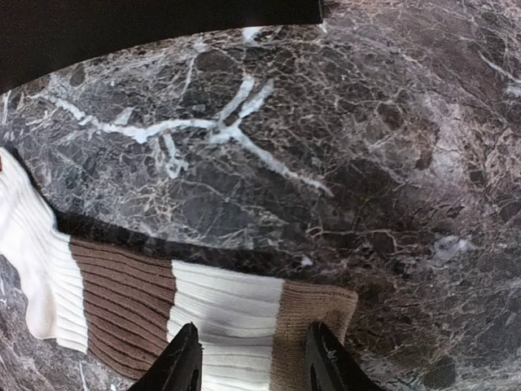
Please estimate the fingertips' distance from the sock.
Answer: Distance is 0.077 m.
